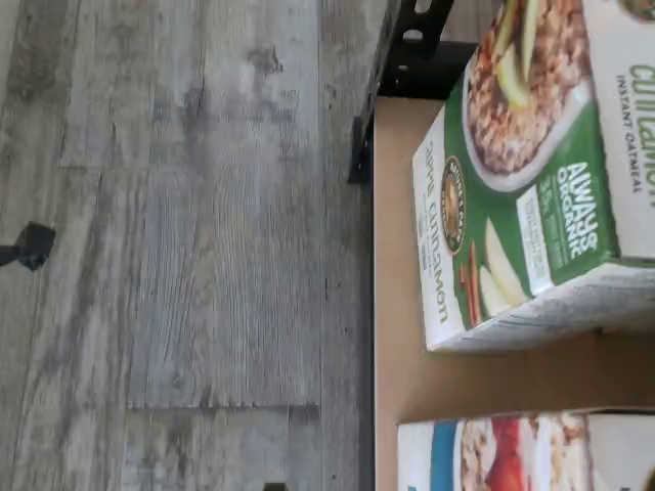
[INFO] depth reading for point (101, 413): 42 centimeters
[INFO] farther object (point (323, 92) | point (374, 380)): point (323, 92)
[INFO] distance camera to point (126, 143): 48 centimeters
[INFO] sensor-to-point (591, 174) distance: 19 centimeters
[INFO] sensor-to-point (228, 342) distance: 44 centimeters
